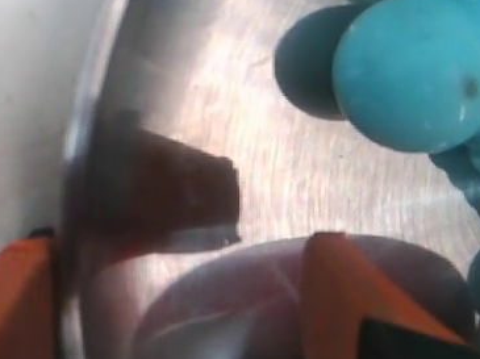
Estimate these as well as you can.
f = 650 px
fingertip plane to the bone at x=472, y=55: 10 millimetres
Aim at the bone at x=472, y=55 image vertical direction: up
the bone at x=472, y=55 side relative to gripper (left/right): right
